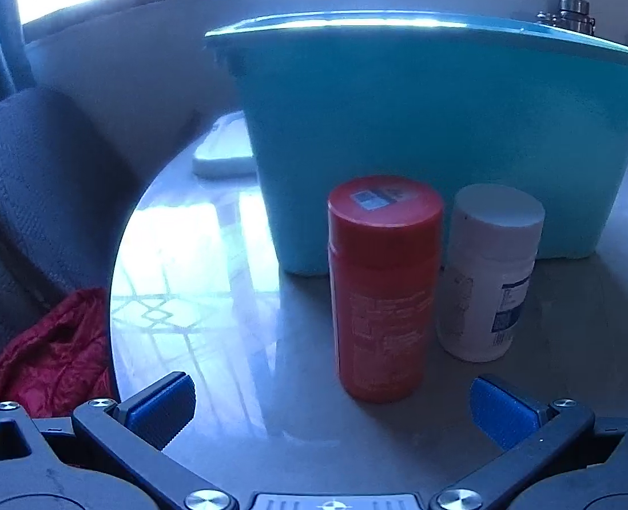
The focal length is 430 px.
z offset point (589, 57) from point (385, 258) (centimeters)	2.6
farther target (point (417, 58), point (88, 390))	point (88, 390)
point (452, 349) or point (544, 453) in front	point (544, 453)
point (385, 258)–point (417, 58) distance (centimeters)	11.8
